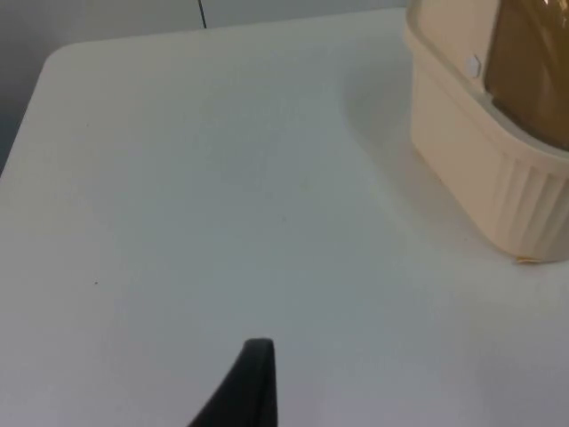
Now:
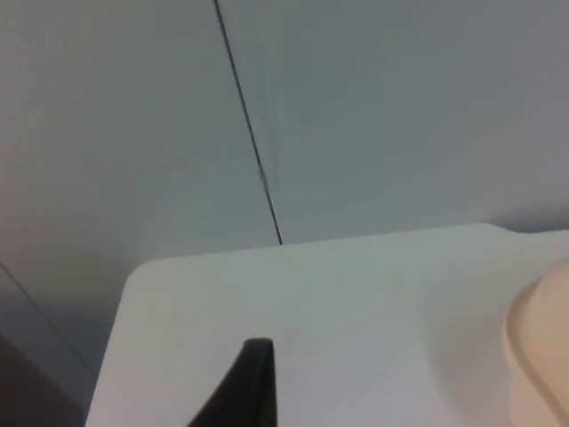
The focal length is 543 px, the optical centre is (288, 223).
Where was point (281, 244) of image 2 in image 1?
[205, 27]
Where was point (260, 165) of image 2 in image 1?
out of view
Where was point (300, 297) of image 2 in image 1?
[224, 68]
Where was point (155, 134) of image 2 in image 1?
out of view
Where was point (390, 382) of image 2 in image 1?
[306, 123]
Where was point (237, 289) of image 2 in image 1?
[161, 64]
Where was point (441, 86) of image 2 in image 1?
out of view
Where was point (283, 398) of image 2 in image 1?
[204, 138]
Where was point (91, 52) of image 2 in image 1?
out of view
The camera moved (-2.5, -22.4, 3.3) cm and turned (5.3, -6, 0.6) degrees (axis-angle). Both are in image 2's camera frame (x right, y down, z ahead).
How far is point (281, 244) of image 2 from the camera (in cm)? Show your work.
In image 1: (205, 27)
Lens distortion: small
Without the rotation = (205, 27) rotated by (-5.3, 6, -0.6) degrees = (262, 84)
Parallax in y = 84 - 244 = -160 px
Pixels from centre = 84 - 223 = -139 px
Depth = (focal length · move down - pixels from centre · move ahead) / parallax = (543 · (-22.4) - (-139) · 3.3) / (-160) = (-12163.2 - (-458.7)) / (-160) = -11704.5 / (-160) = 73.2 cm
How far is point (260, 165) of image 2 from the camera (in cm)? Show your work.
In image 1: out of view, so can't triangulate
Estimated depth ≈ 63.4 cm
